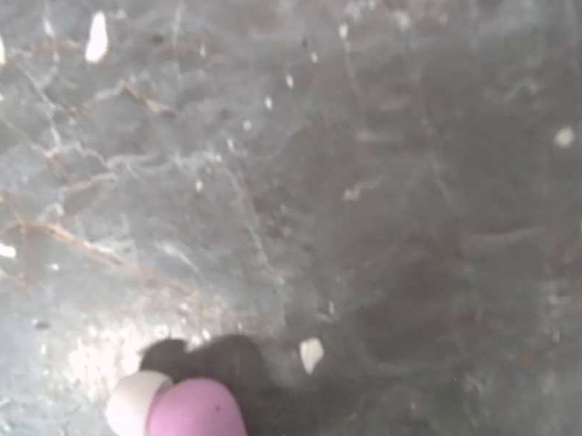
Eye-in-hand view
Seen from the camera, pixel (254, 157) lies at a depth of 8 cm.
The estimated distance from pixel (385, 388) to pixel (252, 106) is 5 cm.
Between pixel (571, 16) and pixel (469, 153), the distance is 2 cm.
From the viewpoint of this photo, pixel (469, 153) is 8 cm away.
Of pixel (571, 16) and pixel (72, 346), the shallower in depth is pixel (571, 16).
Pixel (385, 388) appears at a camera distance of 9 cm.
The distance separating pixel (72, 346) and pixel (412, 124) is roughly 7 cm.
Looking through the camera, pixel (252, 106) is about 8 cm away.
